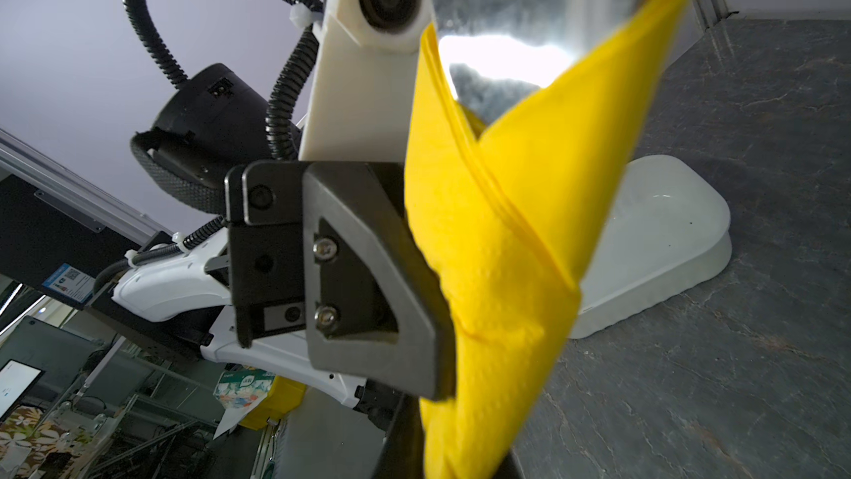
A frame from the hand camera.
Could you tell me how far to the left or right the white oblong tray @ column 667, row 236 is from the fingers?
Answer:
290 mm to the right
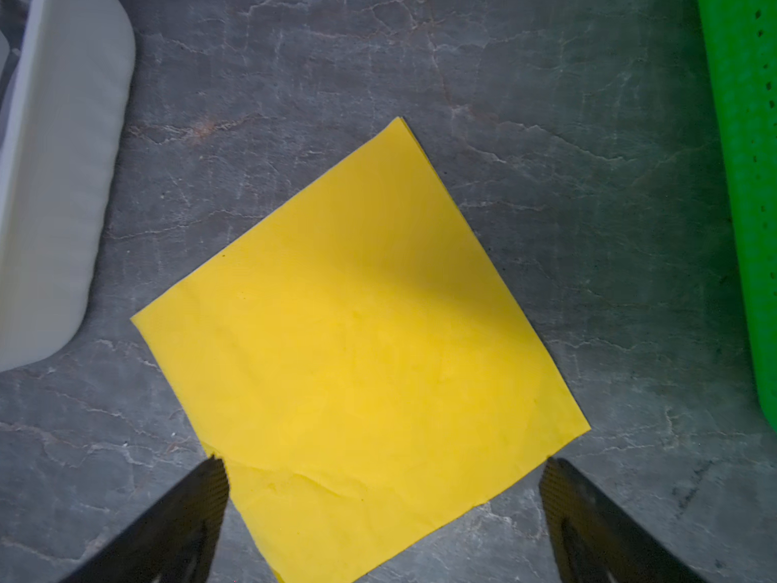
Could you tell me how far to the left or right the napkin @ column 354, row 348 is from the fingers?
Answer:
14 mm to the left
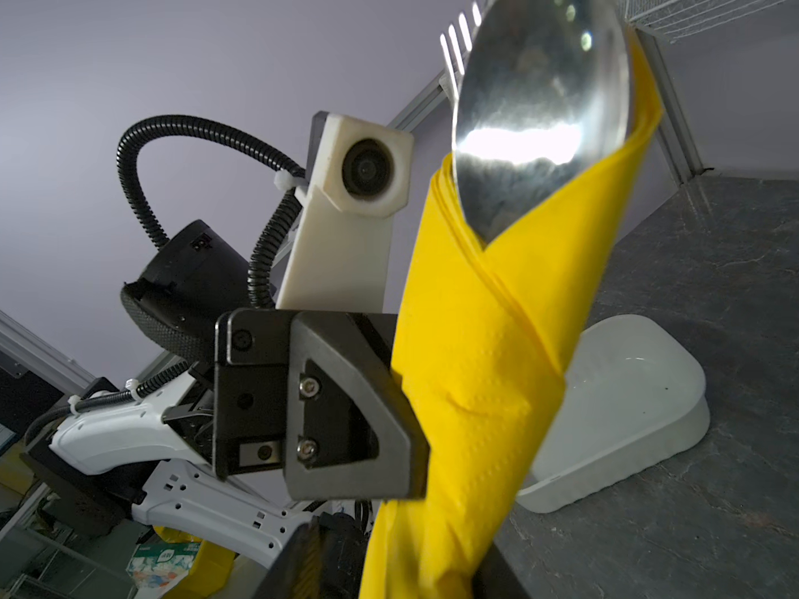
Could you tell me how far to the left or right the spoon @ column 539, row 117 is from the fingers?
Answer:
27 mm to the right
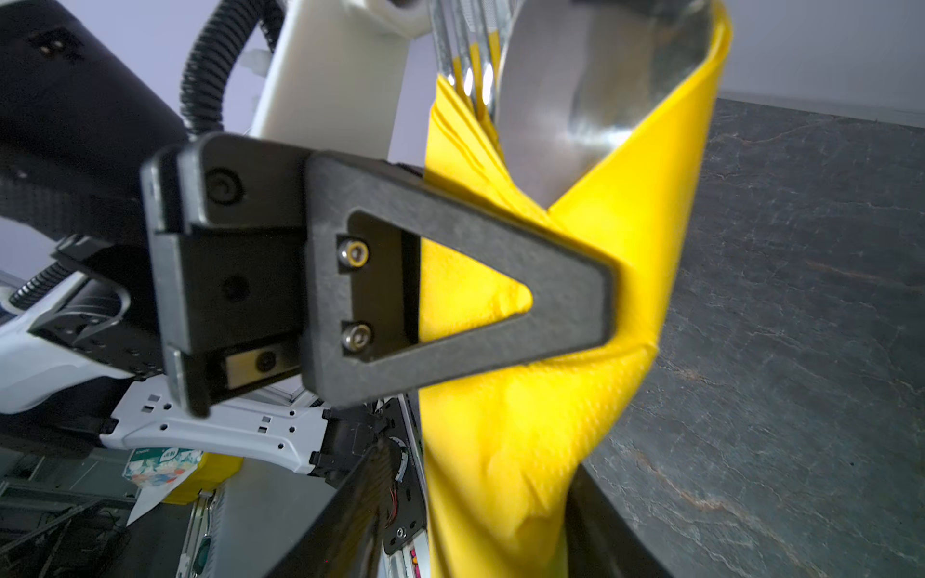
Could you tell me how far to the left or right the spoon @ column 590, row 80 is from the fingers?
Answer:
24 mm to the right
